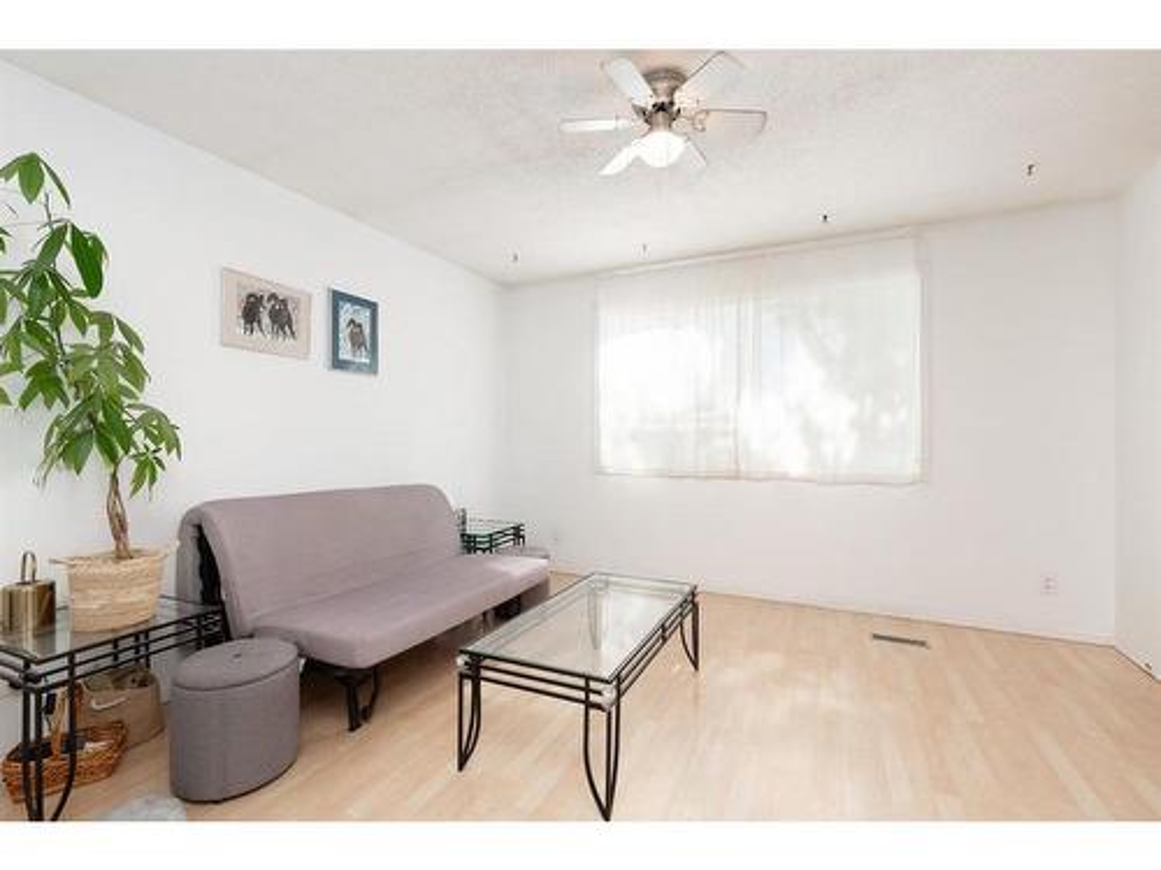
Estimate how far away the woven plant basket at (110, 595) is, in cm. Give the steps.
Edge pixels: (54, 561), (165, 561)
Physical size ≈ 35.7 cm
Size in the image = 165 - 54 = 111 px
Focal length ≈ 510 px
Distance from the camera = focal length · physical size / size in the image = 510 · 35.7 / 111 = 164.0 cm
